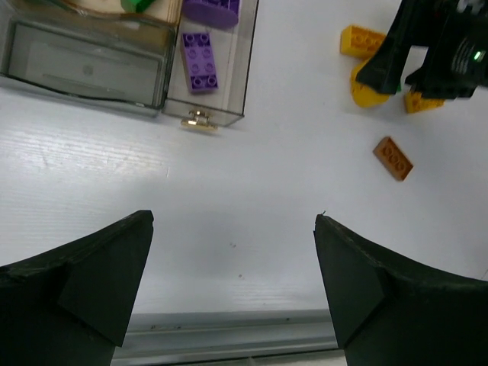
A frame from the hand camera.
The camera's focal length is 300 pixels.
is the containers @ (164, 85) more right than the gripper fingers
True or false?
false
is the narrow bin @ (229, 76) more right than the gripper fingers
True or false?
false
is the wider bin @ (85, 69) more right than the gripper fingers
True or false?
false
